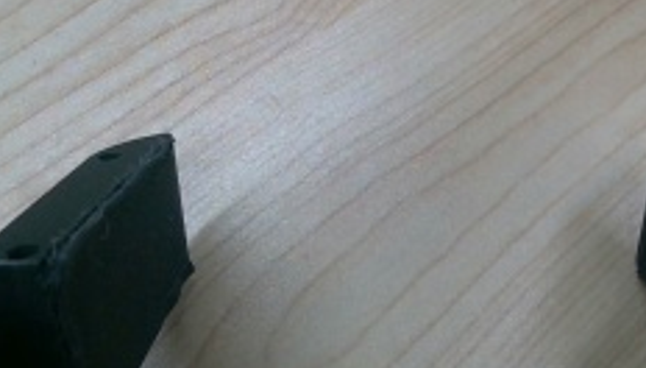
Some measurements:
The surface at (402, 9) is at a depth of 5.2 in.
The Euclidean distance from the surface at (151, 335) to the surface at (402, 9) measures 3.3 in.
Of the pair the surface at (304, 20) and the surface at (466, 333), the one farther out is the surface at (304, 20).
In camera coordinates, the surface at (101, 40) has a depth of 5.2 in.
Measured from the camera, the surface at (263, 227) is 4.5 in away.
Of the two, the surface at (118, 18) and the surface at (151, 335), the farther is the surface at (118, 18).
As the crow flies, the surface at (304, 20) to the surface at (101, 40) is 1.7 in.
